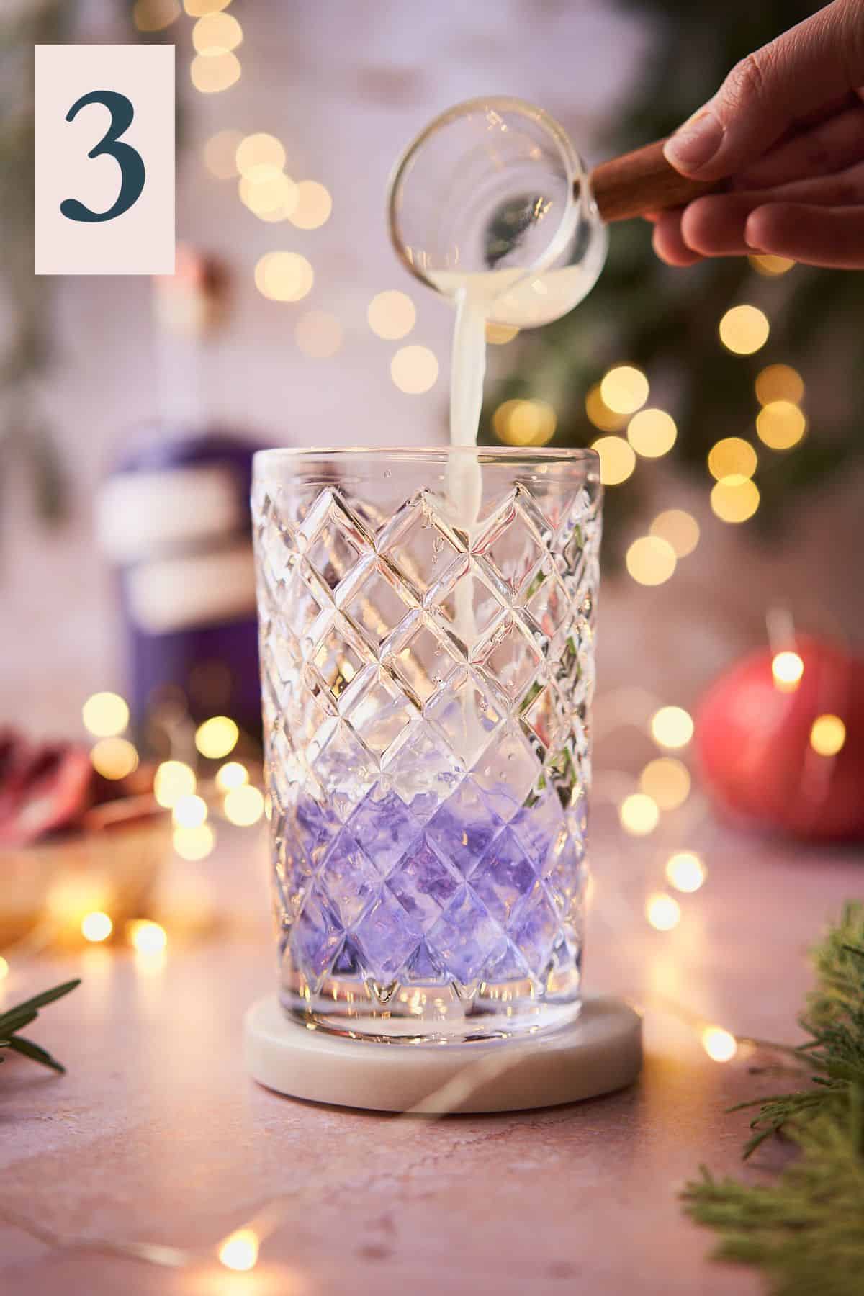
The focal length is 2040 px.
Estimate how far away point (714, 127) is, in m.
0.541
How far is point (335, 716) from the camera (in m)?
0.519
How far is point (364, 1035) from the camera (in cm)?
51.6
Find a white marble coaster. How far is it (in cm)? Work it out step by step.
Position in the image: (446, 1064)
Edge pixels: (248, 1064), (640, 1060)
Span in pixels = √((640 - 248)² + (1064 - 1060)²) = 392 px
Real span ≈ 9.8 cm
Depth = focal length · real span / span in pixels = 2040 · 9.8 / 392 = 51.0 cm
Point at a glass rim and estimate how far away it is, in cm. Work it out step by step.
Position in the image: (434, 453)
Edge pixels: (255, 451), (597, 453)
Span in pixels = √((597 - 255)² + (453 - 451)²) = 342 px
Real span ≈ 8.6 cm
Depth = focal length · real span / span in pixels = 2040 · 8.6 / 342 = 51.3 cm
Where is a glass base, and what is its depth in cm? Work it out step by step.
Position in the image: (433, 1009)
Edge pixels: (283, 1009), (580, 1006)
Span in pixels = √((580 - 283)² + (1009 - 1006)²) = 297 px
Real span ≈ 7.5 cm
Depth = focal length · real span / span in pixels = 2040 · 7.5 / 297 = 51.5 cm
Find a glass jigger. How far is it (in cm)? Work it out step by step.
Position in the image: (518, 207)
Edge pixels: (389, 207), (708, 188)
Span in pixels = √((708 - 389)² + (207 - 188)²) = 320 px
Real span ≈ 8.6 cm
Depth = focal length · real span / span in pixels = 2040 · 8.6 / 320 = 54.8 cm
